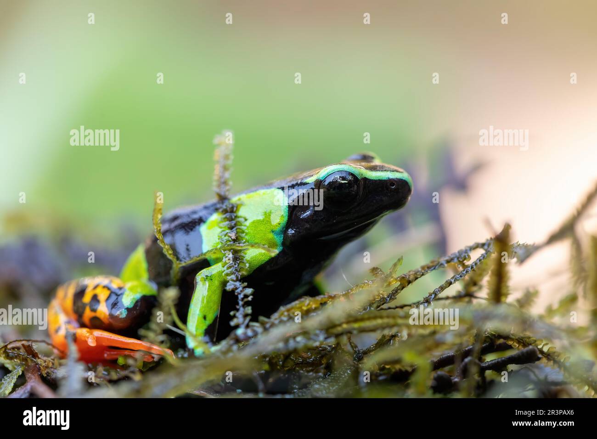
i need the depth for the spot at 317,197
4.7 cm
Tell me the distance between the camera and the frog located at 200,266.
4.9 cm
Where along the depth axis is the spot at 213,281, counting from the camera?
4.6 cm
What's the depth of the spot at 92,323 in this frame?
5.0 cm
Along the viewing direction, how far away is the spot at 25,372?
4.3 cm
